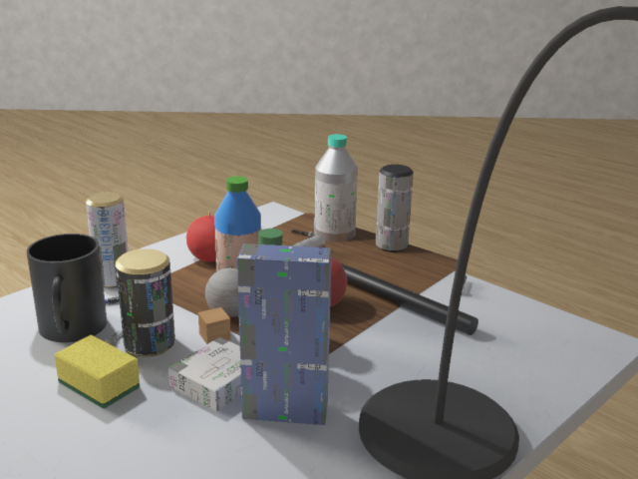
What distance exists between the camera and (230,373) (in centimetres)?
87.2

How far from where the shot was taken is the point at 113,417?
837 millimetres

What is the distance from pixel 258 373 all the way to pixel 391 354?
0.218 m

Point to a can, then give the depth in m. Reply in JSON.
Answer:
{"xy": [146, 301], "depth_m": 0.915}

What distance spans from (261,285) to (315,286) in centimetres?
5.4

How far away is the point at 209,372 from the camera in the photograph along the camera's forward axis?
34.38 inches

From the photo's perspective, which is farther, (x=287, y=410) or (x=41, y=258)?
(x=41, y=258)

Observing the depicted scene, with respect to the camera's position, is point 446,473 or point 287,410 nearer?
point 446,473

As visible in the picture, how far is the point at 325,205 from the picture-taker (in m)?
1.255

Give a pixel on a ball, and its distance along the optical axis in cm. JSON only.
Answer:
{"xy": [223, 291], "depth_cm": 100.4}

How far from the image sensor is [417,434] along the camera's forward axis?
797 millimetres

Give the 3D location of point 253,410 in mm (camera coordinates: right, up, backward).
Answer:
(-71, -187, -835)

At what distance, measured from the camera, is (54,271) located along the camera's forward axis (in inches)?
36.77

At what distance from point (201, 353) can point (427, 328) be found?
1.009ft

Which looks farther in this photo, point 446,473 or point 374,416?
point 374,416

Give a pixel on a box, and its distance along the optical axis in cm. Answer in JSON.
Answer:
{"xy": [284, 332], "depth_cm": 79.2}

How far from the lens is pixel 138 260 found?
0.921 metres

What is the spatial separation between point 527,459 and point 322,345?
0.790 ft

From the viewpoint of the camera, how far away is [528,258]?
272.8 centimetres

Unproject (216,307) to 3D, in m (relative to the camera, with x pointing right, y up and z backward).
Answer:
(-0.136, -0.091, -1.013)
